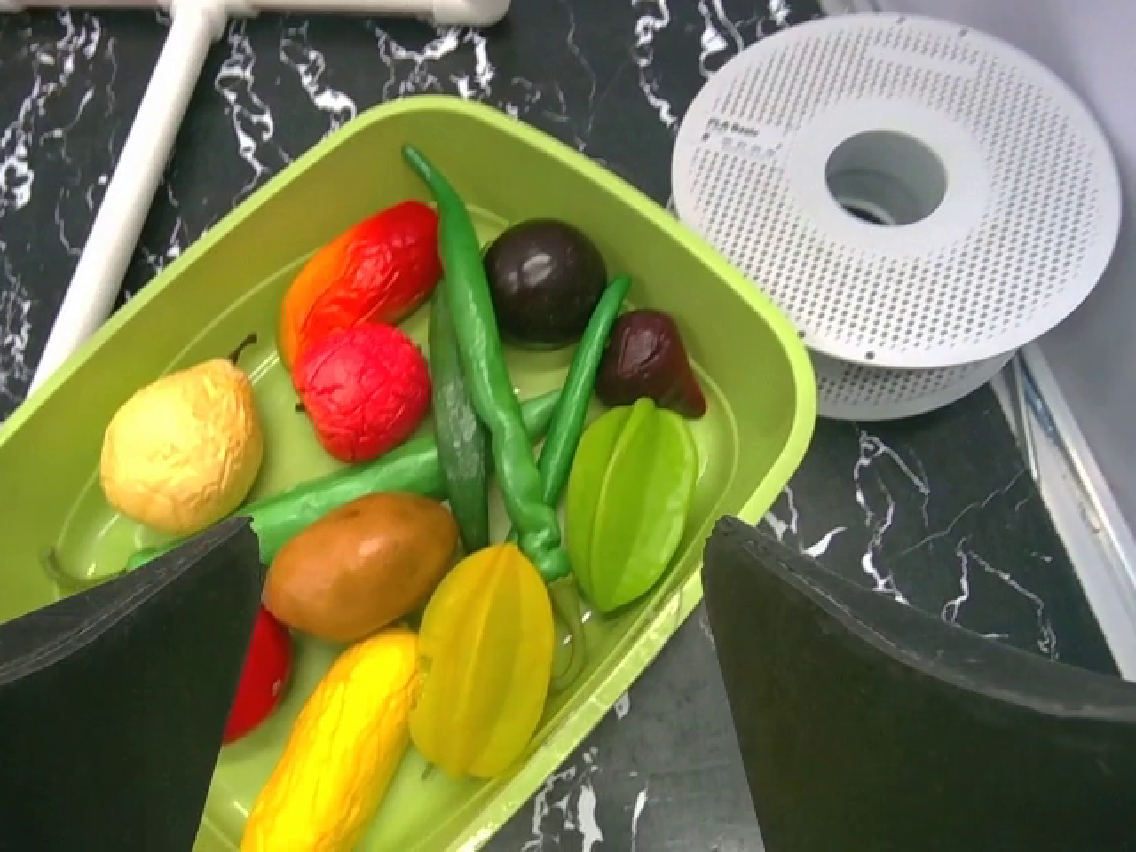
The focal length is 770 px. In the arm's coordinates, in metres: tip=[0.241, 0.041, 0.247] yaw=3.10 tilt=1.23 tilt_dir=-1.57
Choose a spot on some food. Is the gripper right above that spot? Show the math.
Food: at (323, 790)
Going straight down, the gripper lands at: (540, 631)
Error right in the image ≈ -0.091 m
Error up in the image ≈ -0.061 m
Image right, in the arm's axes = (cos(yaw), sin(yaw)) = (cos(3.10), sin(3.10)) = (-0.999, 0.042)
Image up, in the arm's axes = (-sin(yaw), cos(yaw)) = (-0.042, -0.999)
Move = error right × image right + error up × image up = -0.091 × (-0.999, 0.042) + (-0.061) × (-0.042, -0.999) = (0.093, 0.057) m
Target = tip + move = (0.241, 0.041) + (0.093, 0.057) = (0.334, 0.098) m
Distance to move = √(0.093² + 0.057²) = 0.109 m
Lined up (within 0.02 m)? 0.109 ≥ 0.02, so no
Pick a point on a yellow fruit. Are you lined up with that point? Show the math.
Yellow fruit: at (181, 442)
Going straight down, the gripper lands at: (540, 631)
Error right in the image ≈ -0.161 m
Error up in the image ≈ 0.087 m
Image right, in the arm's axes = (cos(yaw), sin(yaw)) = (cos(3.10), sin(3.10)) = (-0.999, 0.042)
Image up, in the arm's axes = (-sin(yaw), cos(yaw)) = (-0.042, -0.999)
Move = error right × image right + error up × image up = -0.161 × (-0.999, 0.042) + 0.087 × (-0.042, -0.999) = (0.157, -0.094) m
Target = tip + move = (0.241, 0.041) + (0.157, -0.094) = (0.398, -0.053) m
Distance to move = √(0.157² + (-0.094)²) = 0.183 m
Lined up (within 0.02 m)? 0.183 ≥ 0.02, so no
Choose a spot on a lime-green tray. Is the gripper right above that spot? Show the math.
Lime-green tray: at (20, 504)
Going straight down, the gripper lands at: (540, 631)
Error right in the image ≈ -0.249 m
Error up in the image ≈ 0.066 m
Image right, in the arm's axes = (cos(yaw), sin(yaw)) = (cos(3.10), sin(3.10)) = (-0.999, 0.042)
Image up, in the arm's axes = (-sin(yaw), cos(yaw)) = (-0.042, -0.999)
Move = error right × image right + error up × image up = -0.249 × (-0.999, 0.042) + 0.066 × (-0.042, -0.999) = (0.246, -0.076) m
Target = tip + move = (0.241, 0.041) + (0.246, -0.076) = (0.487, -0.035) m
Distance to move = √(0.246² + (-0.076)²) = 0.257 m
Lined up (within 0.02 m)? 0.257 ≥ 0.02, so no
